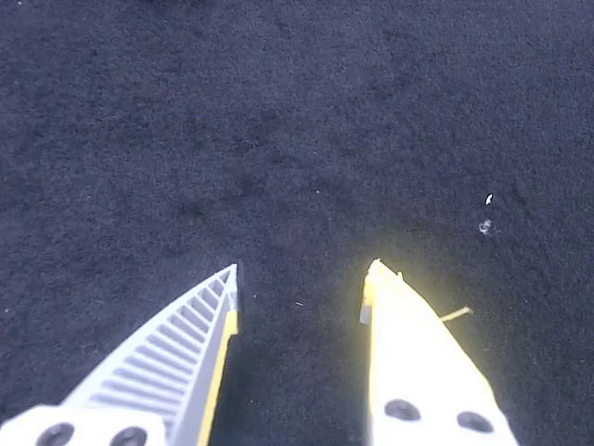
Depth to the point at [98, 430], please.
68 millimeters.
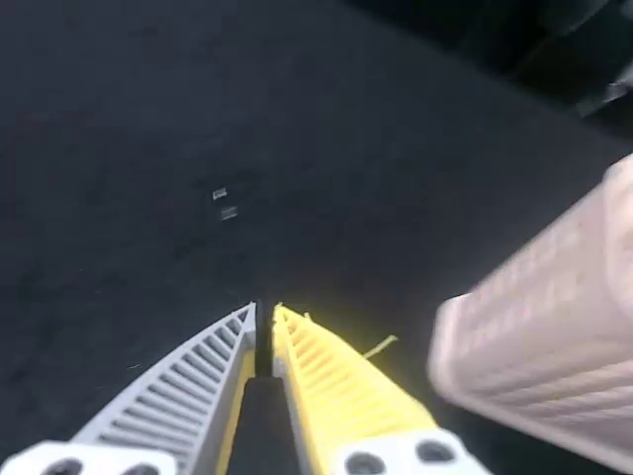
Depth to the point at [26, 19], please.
348 millimeters.
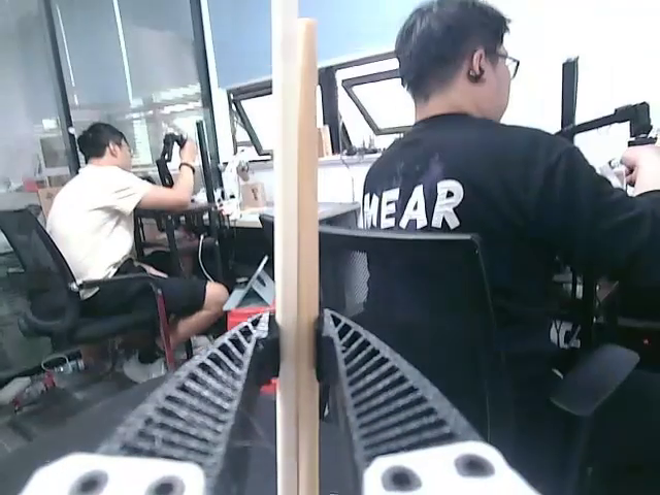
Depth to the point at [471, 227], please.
632 millimeters.
